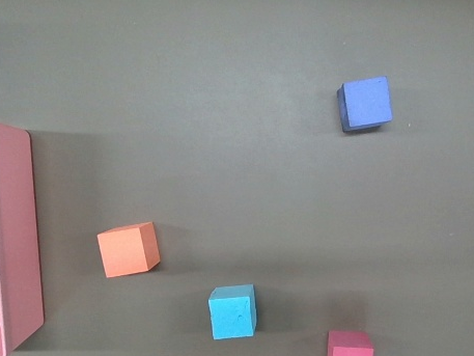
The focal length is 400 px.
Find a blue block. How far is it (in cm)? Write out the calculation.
Location: (233, 311)
Endpoints: (230, 287), (235, 336)
Apparent size = sqrt((235 - 230)^2 + (336 - 287)^2) = 49 px
Actual size ≈ 7.3 cm
Distance from the camera = focal length * actual size / apparent size = 400 * 7.3 / 49 = 59.6 cm
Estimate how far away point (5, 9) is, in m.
0.564
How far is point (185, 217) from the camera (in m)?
0.608
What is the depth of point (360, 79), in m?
0.585
